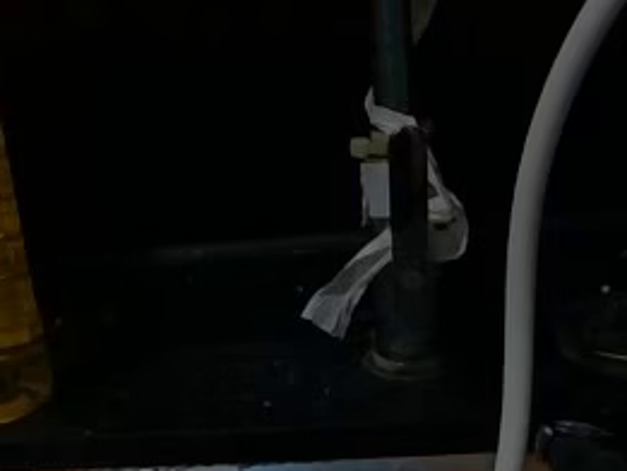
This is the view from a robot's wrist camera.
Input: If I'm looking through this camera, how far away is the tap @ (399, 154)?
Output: The depth is 36.8 cm.
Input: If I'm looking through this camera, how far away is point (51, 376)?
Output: The depth is 45.5 cm.
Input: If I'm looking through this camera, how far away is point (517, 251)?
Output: The depth is 36.9 cm.
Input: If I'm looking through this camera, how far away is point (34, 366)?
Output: The depth is 44.3 cm.
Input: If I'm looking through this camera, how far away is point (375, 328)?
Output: The depth is 43.1 cm.
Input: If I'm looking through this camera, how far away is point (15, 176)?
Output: The depth is 47.6 cm.
